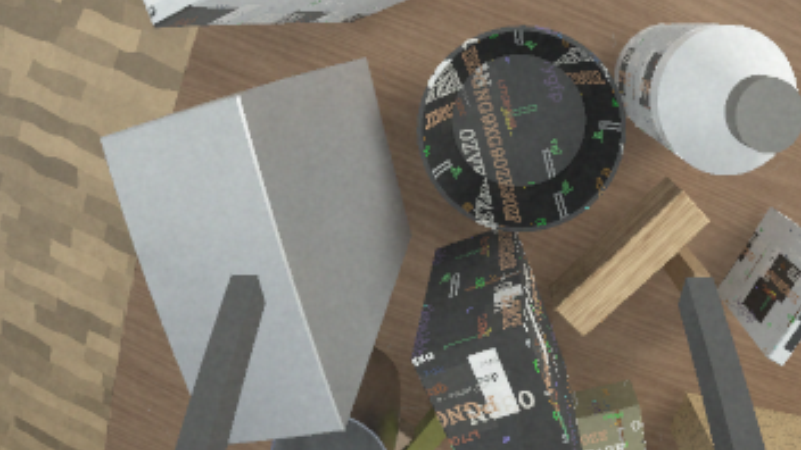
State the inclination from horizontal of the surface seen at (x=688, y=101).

55 degrees

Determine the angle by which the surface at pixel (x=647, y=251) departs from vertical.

90 degrees

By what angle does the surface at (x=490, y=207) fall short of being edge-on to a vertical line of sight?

20 degrees

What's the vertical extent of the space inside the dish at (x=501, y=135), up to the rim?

3.8 cm

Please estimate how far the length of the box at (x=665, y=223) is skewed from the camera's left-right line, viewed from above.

47 degrees

